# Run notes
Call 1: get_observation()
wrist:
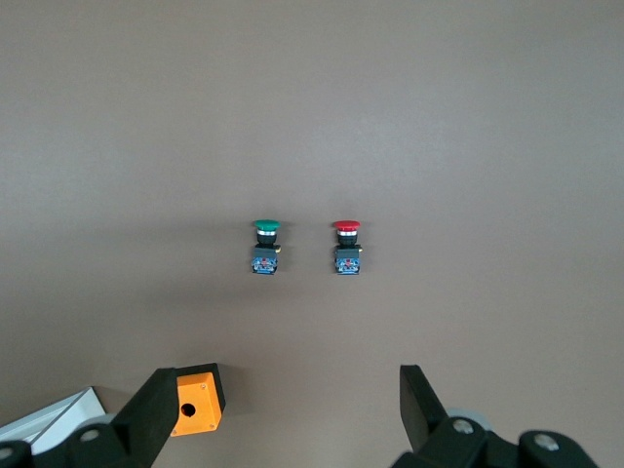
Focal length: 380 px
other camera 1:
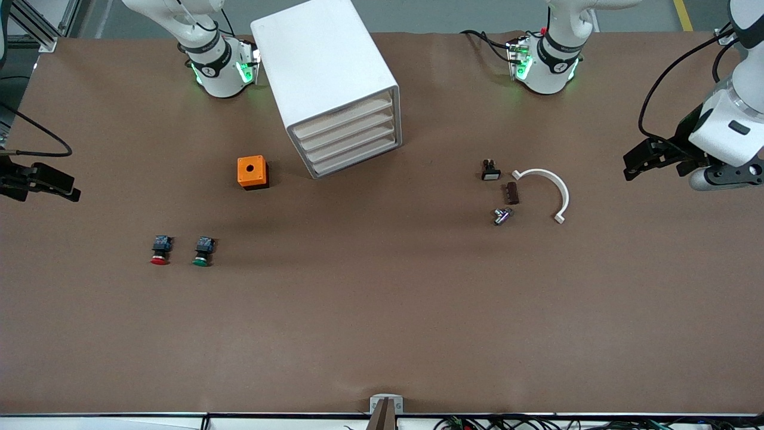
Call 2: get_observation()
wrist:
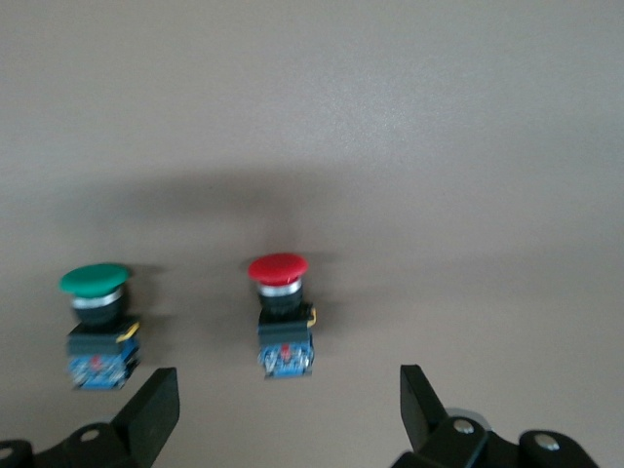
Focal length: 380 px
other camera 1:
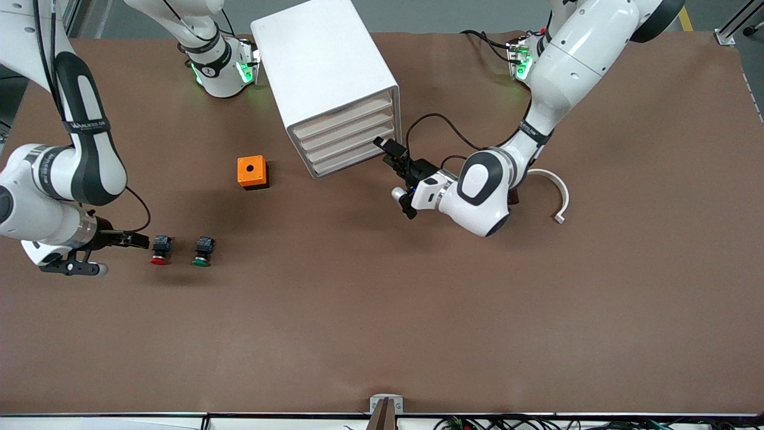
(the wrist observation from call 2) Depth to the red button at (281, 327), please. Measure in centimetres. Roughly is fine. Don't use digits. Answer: Twenty-five centimetres
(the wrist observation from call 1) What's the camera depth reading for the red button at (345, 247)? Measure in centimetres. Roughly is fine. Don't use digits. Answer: Fifty-six centimetres
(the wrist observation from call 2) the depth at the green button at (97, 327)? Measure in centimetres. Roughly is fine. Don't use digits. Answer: Twenty-five centimetres
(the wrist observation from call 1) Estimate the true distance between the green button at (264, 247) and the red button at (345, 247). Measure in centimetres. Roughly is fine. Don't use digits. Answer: Twelve centimetres
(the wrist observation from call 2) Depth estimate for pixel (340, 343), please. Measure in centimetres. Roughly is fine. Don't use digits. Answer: Twenty-eight centimetres
